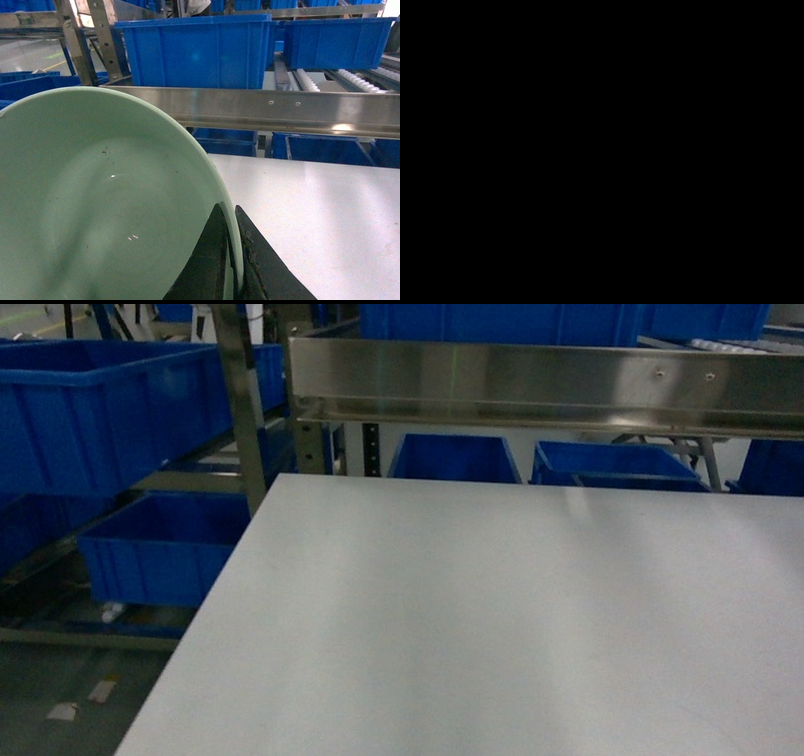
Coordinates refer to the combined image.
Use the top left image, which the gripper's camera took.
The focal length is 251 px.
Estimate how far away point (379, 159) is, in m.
1.050
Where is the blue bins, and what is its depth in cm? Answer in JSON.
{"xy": [200, 53], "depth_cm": 57.2}
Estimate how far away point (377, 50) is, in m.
0.912
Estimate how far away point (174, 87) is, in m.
0.627
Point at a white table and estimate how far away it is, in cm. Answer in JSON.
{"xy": [325, 219], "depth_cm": 49.2}
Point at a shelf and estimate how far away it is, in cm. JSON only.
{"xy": [262, 109], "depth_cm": 58.6}
